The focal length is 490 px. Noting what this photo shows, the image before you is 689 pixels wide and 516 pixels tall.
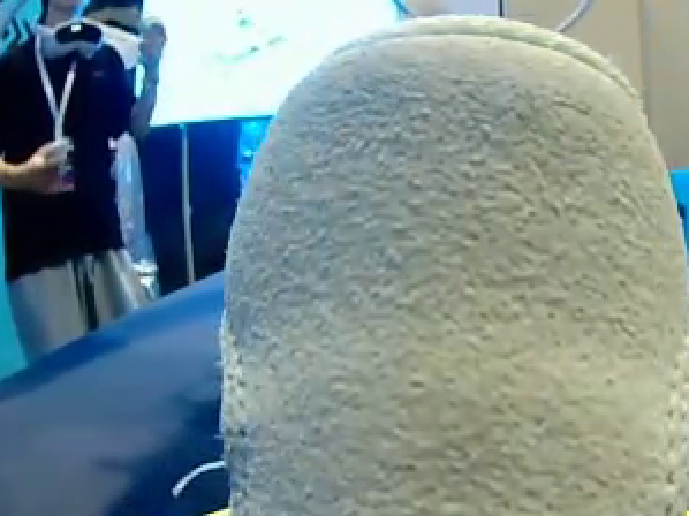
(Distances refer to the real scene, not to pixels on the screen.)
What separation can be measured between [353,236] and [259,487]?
0.037 meters

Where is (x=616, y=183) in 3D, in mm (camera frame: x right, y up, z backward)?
(36, 11, -58)

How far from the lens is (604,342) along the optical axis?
0.053m

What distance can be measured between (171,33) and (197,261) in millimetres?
921

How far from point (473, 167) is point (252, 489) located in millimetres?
54

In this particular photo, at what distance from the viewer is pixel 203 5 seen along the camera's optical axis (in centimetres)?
166.5

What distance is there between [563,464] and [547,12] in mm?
1993

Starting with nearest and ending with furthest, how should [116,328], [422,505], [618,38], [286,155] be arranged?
[422,505]
[286,155]
[116,328]
[618,38]

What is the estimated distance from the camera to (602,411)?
50 millimetres

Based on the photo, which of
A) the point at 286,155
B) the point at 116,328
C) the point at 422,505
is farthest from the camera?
the point at 116,328

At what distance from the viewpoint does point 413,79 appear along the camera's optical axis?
2.56 inches

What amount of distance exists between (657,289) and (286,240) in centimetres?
5.2

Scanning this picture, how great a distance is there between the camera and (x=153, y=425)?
9.40 inches

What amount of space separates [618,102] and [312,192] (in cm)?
4.8

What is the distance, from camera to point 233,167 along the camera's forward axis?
6.955 ft

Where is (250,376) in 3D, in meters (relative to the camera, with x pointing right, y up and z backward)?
(-0.014, -0.017, -0.068)

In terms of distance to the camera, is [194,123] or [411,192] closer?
[411,192]

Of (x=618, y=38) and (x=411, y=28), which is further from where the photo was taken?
(x=618, y=38)

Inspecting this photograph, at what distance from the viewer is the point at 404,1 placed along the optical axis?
1868 mm

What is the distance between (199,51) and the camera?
1696 millimetres

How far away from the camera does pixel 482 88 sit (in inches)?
2.44

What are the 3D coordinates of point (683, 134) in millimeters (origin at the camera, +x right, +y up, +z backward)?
(1370, 576, -1630)

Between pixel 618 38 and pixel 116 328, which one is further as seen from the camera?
pixel 618 38
